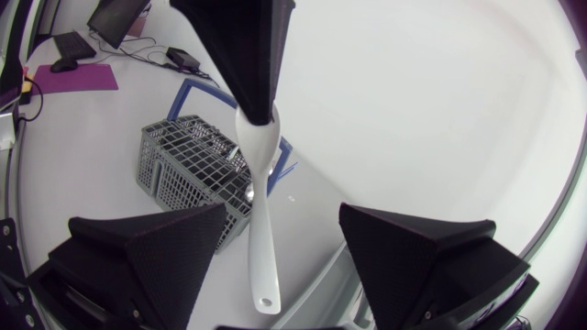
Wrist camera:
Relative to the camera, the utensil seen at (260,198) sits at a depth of 11.0cm.
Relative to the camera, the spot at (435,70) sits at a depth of 55.0cm.
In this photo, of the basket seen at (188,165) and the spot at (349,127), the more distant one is the spot at (349,127).
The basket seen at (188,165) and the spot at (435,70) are 78.6cm apart.
